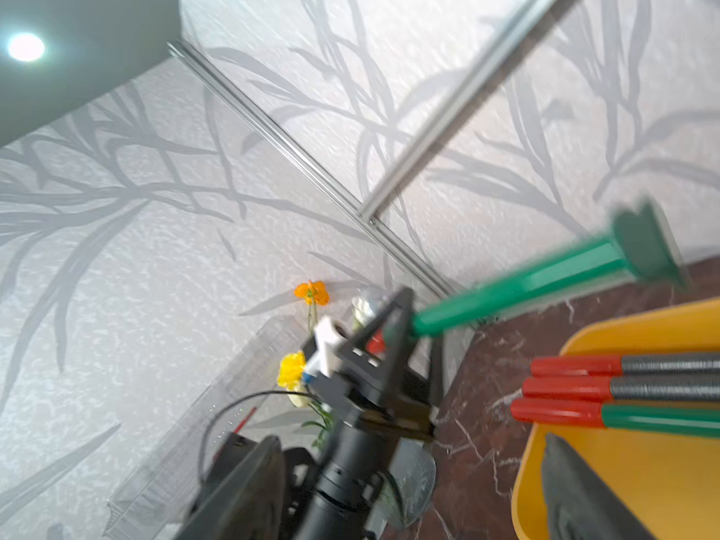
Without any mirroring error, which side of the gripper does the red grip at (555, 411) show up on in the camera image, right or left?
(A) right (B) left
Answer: (A) right
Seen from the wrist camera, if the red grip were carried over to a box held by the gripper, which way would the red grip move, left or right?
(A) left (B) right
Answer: (A) left
